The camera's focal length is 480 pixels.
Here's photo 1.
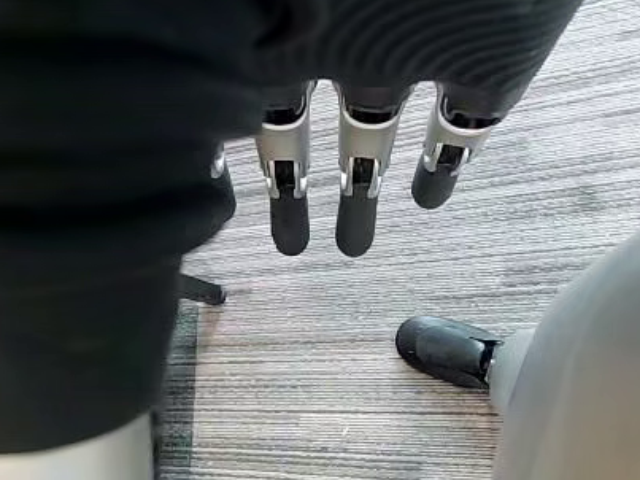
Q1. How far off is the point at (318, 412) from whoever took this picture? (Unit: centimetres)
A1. 56.8 cm.

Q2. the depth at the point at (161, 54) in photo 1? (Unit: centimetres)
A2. 4.5 cm.

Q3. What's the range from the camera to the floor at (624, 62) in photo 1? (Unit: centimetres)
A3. 53.3 cm.

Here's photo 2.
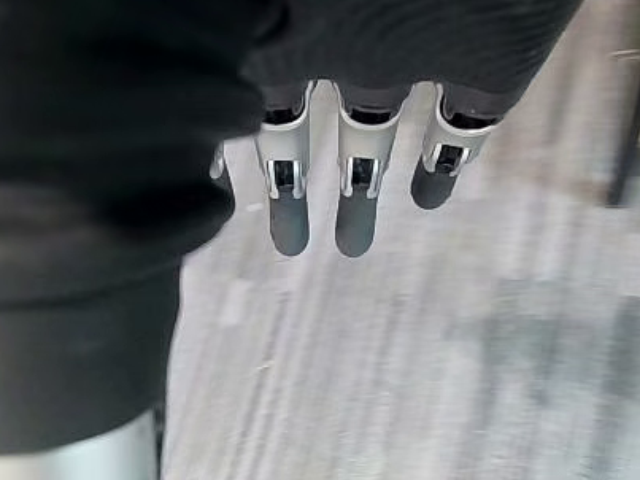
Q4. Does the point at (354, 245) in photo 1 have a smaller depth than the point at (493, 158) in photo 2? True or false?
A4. True.

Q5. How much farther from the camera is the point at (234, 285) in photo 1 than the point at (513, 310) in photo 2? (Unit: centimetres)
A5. 9.2 cm.

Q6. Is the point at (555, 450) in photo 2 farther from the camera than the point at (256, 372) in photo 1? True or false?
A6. False.

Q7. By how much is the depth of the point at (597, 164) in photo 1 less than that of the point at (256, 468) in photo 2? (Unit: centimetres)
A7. 9.8 cm.

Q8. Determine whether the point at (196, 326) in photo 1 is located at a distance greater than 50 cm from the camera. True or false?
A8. True.

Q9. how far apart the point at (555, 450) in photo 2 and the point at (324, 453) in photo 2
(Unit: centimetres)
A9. 26.4 cm.

